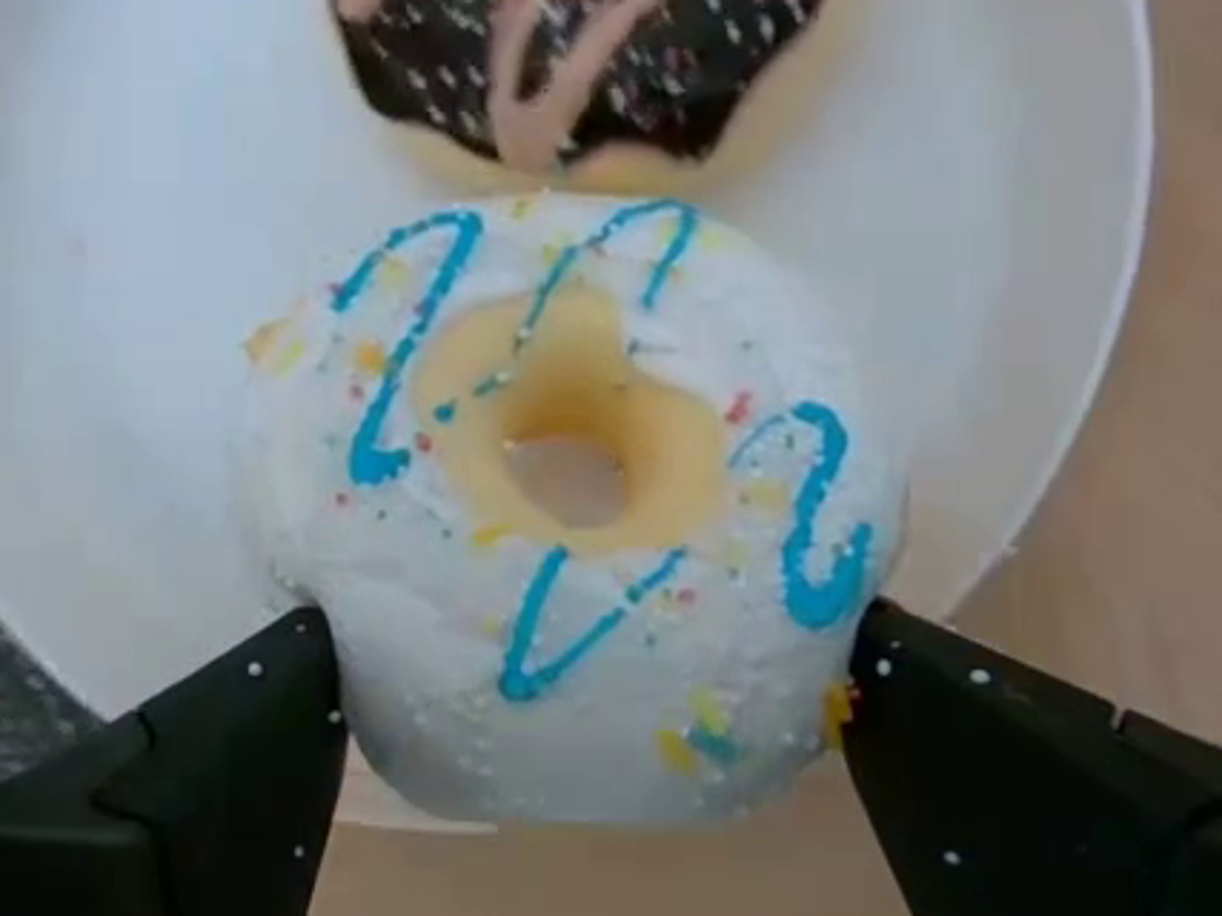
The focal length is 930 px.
<question>Relative to the round white plate located at 133,170, is the chocolate donut located at 550,55 on the left or the right in the image?</question>
<answer>Right.</answer>
<question>If someone slid the round white plate located at 133,170 over to the white donut located at 596,665, would it travel up or down in the frame?</question>
<answer>Down.</answer>
<question>Suppose the fingers open to 30 mm. Is the white donut located at 596,665 too wide to slip between them?</question>
<answer>Yes.</answer>
<question>Where is the chocolate donut located at 550,55 vertically in the frame compared to the white donut located at 596,665, up or down?</question>
<answer>Up.</answer>
<question>Is the chocolate donut located at 550,55 closer to the camera than the white donut located at 596,665? Answer closer if so, farther if not.</question>
<answer>Farther.</answer>
<question>Which way across the photo must the white donut located at 596,665 be dragged so that it reaches the round white plate located at 133,170? Answer right or left.</question>
<answer>Left.</answer>
